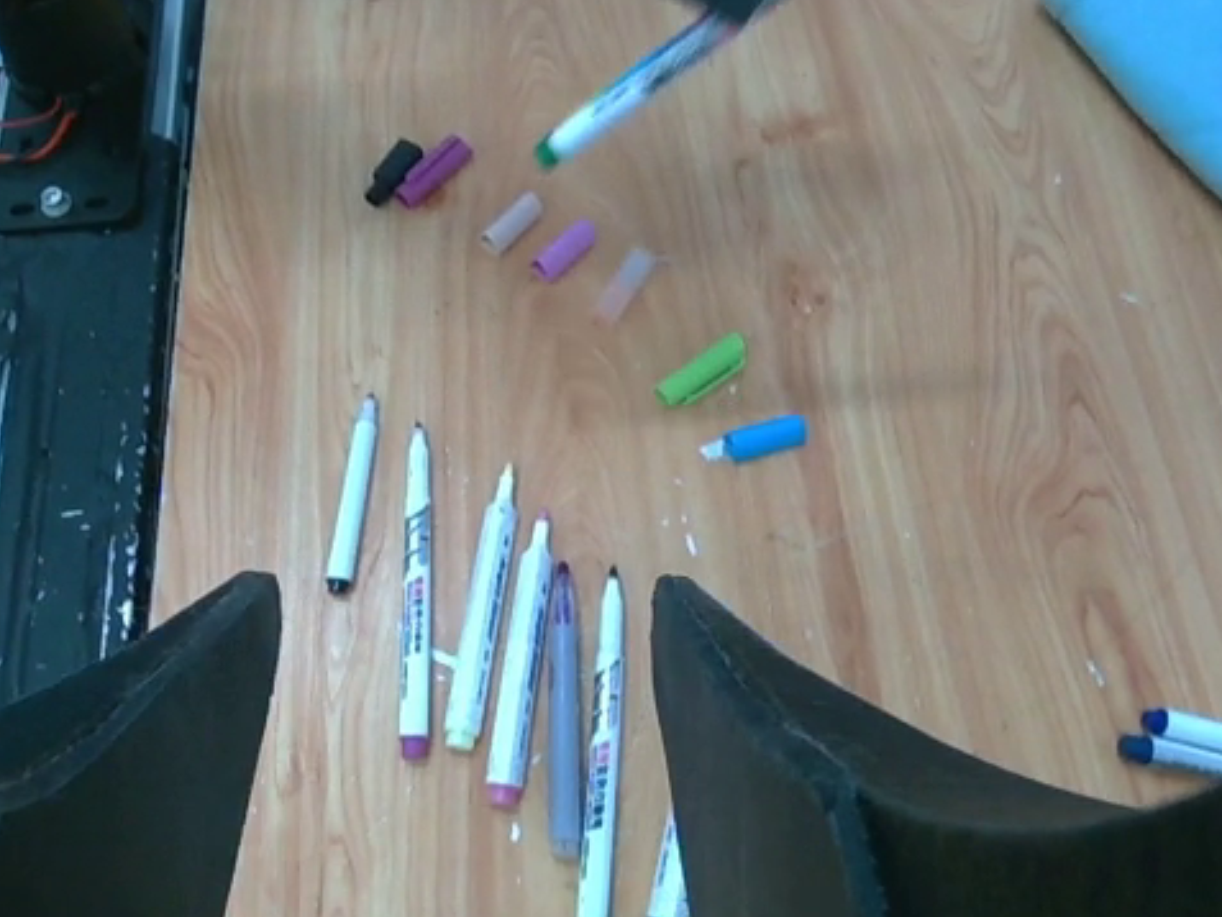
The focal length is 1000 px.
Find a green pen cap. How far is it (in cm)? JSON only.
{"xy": [721, 362], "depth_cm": 40.6}
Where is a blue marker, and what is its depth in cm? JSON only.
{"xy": [759, 439], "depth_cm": 39.5}
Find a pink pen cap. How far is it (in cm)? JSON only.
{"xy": [577, 239], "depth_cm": 43.3}
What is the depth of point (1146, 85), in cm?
43.6
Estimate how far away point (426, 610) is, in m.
0.374
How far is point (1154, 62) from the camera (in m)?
0.435
